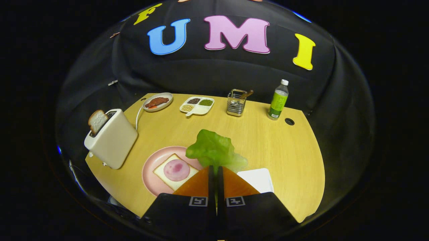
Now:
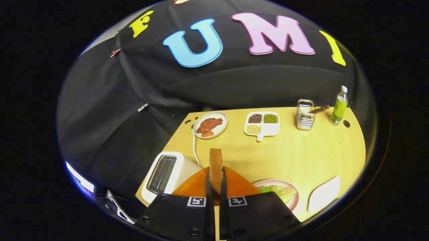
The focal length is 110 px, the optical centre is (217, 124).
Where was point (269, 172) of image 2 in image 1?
[186, 142]
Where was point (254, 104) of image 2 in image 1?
[201, 92]
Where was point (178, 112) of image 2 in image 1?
[140, 92]
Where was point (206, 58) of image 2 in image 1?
[171, 49]
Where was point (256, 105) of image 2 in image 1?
[202, 93]
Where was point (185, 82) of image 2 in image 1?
[151, 66]
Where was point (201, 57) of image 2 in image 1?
[167, 48]
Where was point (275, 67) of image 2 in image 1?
[224, 61]
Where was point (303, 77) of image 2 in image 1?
[251, 73]
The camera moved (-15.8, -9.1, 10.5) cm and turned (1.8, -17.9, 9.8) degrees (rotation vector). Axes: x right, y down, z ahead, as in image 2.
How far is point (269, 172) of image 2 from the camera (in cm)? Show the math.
In image 1: (186, 142)
Lens distortion: too large to triangulate
Depth ≈ 31.2 cm
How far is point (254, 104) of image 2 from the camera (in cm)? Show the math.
In image 1: (201, 92)
Lens distortion: too large to triangulate
Depth ≈ 64.8 cm
